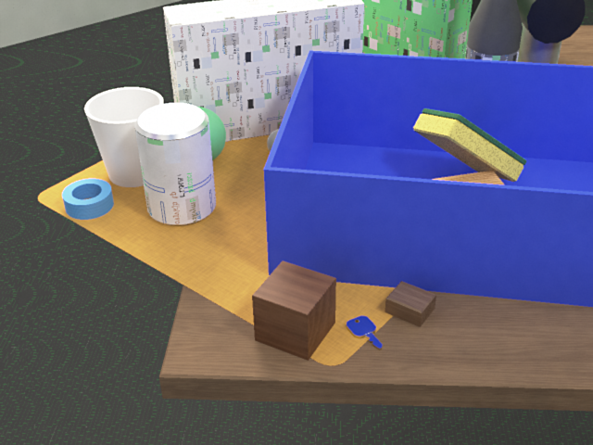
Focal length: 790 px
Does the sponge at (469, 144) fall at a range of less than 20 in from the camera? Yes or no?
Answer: No
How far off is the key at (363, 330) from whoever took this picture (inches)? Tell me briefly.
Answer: Seen from the camera, the key at (363, 330) lies at a depth of 27.2 in.
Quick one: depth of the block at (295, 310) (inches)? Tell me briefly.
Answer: From where the picture was taken, the block at (295, 310) is about 25.2 in away.
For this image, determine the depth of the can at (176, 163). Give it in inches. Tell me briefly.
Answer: The can at (176, 163) has a depth from the camera of 30.7 in.
